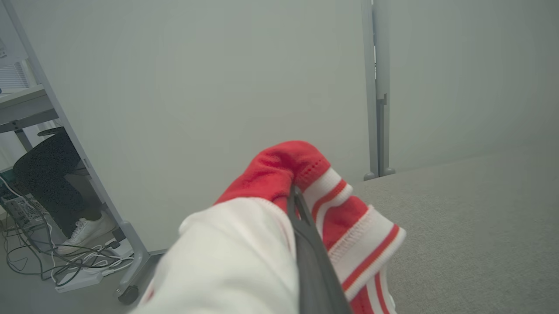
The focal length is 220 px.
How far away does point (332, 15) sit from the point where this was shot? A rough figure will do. Roughly 60 centimeters
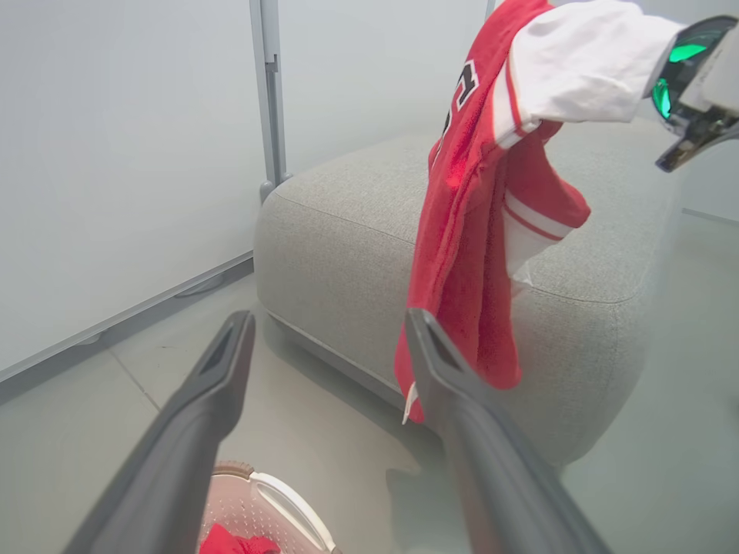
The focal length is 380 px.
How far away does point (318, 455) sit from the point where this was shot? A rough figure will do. Roughly 58 centimeters
